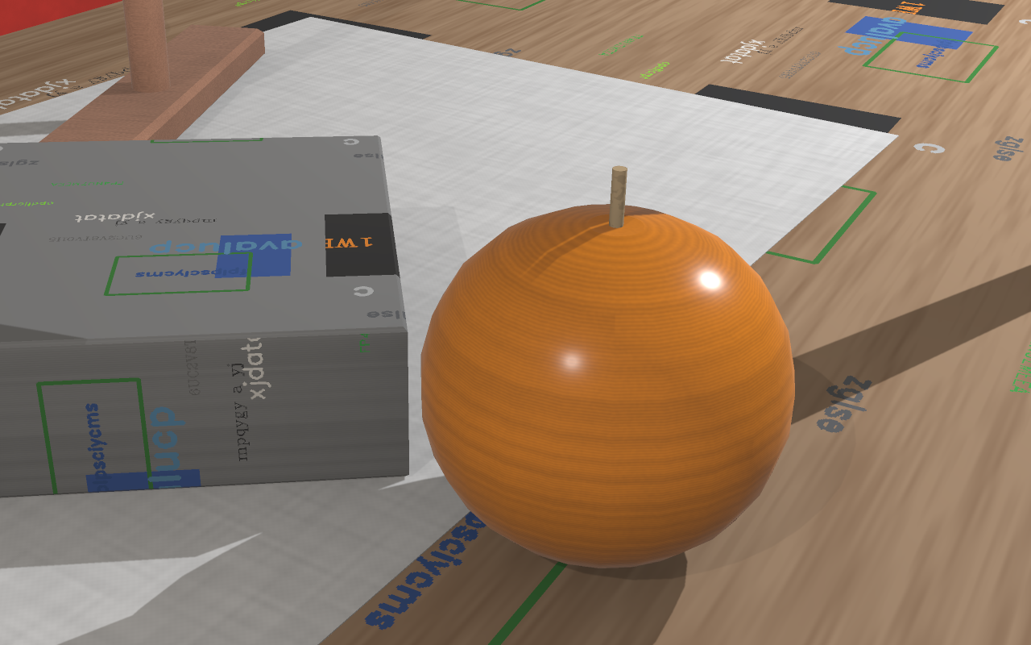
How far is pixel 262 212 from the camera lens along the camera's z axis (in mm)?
300

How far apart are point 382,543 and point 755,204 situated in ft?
0.644

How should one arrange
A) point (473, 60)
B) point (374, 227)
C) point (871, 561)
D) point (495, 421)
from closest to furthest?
point (495, 421), point (871, 561), point (374, 227), point (473, 60)

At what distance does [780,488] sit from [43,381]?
0.143 metres

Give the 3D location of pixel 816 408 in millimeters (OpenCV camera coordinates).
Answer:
(66, 19, 297)

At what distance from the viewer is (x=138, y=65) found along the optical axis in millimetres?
439

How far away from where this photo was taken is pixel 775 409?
0.730 feet

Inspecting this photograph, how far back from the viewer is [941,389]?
0.306m

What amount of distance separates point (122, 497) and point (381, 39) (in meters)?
0.328

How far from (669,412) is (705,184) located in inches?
8.52

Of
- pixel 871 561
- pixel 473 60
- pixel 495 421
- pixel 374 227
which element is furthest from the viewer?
pixel 473 60

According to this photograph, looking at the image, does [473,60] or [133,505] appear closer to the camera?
[133,505]

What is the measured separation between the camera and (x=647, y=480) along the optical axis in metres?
0.212

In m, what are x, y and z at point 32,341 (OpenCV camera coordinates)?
(-0.088, 0.003, 0.244)

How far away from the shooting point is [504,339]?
215mm

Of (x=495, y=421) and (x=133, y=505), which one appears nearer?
(x=495, y=421)

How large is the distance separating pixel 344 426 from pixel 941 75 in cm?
35.4

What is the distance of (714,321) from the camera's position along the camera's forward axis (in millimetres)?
215

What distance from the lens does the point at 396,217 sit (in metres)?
0.386

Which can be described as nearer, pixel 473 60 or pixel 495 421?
pixel 495 421

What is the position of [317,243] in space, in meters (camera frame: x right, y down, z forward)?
(-0.042, -0.017, 0.286)

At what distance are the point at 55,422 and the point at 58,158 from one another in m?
0.098

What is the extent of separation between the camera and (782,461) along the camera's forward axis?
0.277 metres
